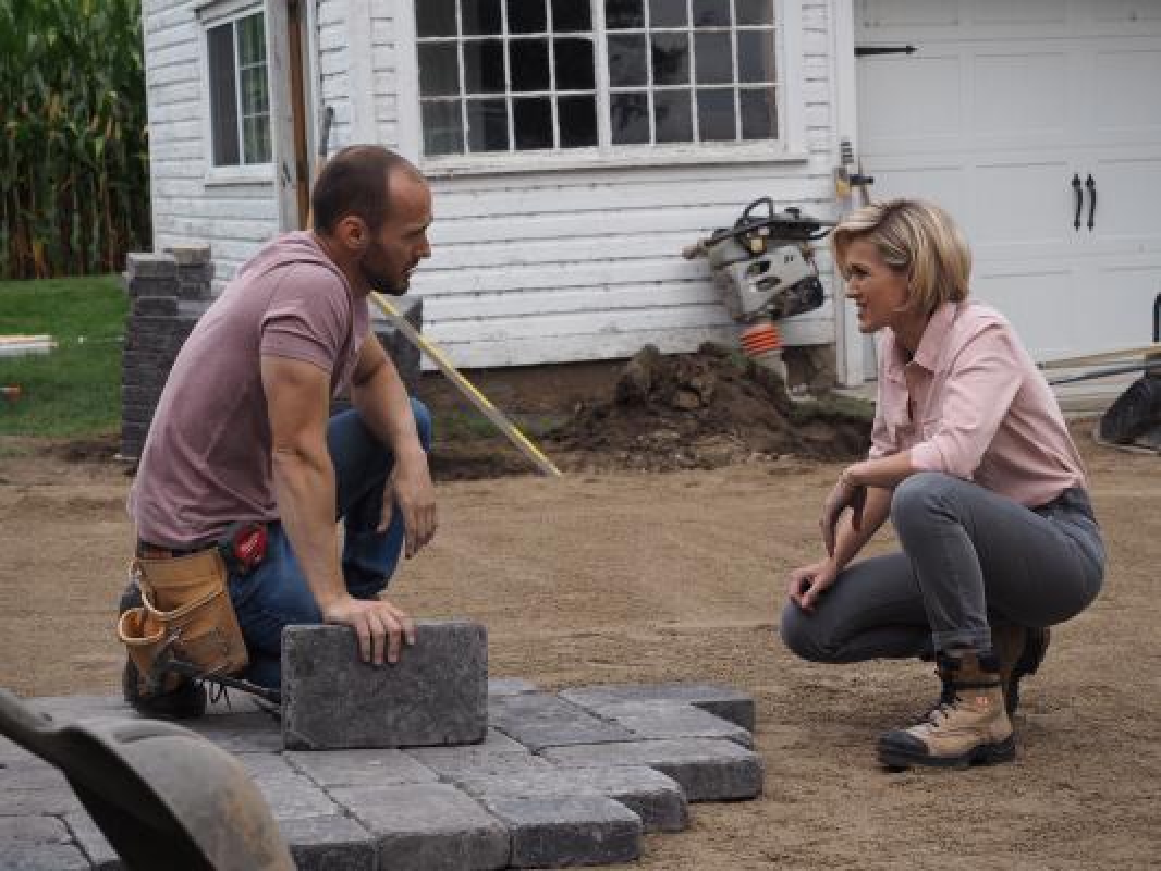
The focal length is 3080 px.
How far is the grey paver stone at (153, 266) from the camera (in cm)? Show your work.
Opposite edges: (126, 264), (177, 265)
Real span ≈ 26.2 cm
Span in pixels = √((177 − 126)² + (265 − 264)²) = 51 px
Depth = focal length × real span / span in pixels = 3080 × 26.2 / 51 = 1582.3 cm
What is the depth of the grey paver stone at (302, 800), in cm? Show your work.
Opposite edges: (255, 777), (339, 812)
Real span ≈ 18.9 cm
Span in pixels = √((339 − 255)² + (812 − 777)²) = 91 px
Depth = focal length × real span / span in pixels = 3080 × 18.9 / 91 = 639.7 cm
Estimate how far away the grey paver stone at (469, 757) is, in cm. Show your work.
Opposite edges: (405, 750), (551, 767)
Real span ≈ 33.4 cm
Span in pixels = √((551 − 405)² + (767 − 750)²) = 147 px
Depth = focal length × real span / span in pixels = 3080 × 33.4 / 147 = 699.8 cm
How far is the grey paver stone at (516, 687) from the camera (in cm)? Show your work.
Opposite edges: (488, 691), (536, 685)
Real span ≈ 13.0 cm
Span in pixels = √((536 − 488)² + (691 − 685)²) = 48 px
Depth = focal length × real span / span in pixels = 3080 × 13.0 / 48 = 834.2 cm
